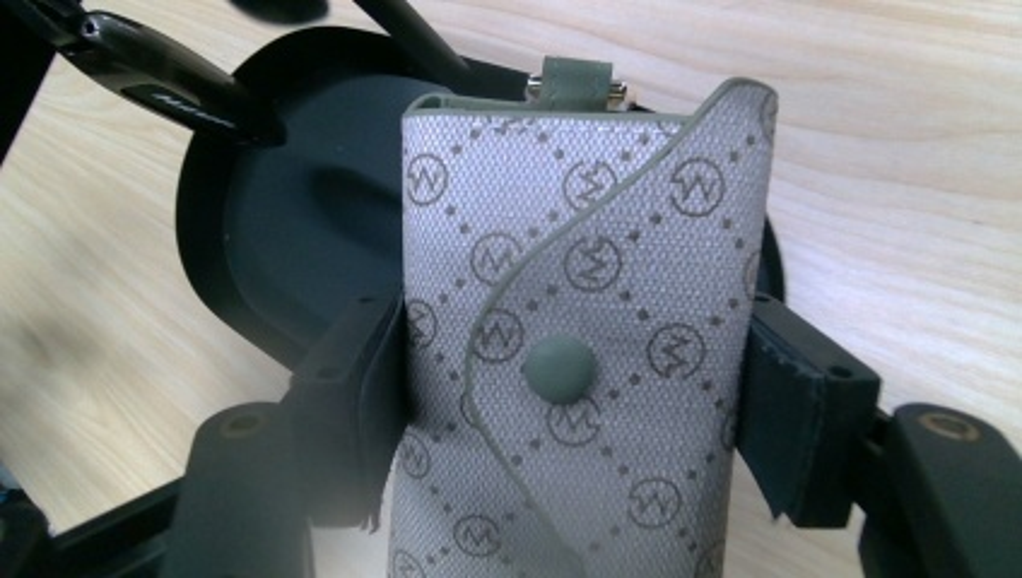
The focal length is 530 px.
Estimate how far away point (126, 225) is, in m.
0.330
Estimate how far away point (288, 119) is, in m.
0.288
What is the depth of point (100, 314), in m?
0.327
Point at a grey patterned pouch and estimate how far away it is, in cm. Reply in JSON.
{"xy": [584, 213], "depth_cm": 7.3}
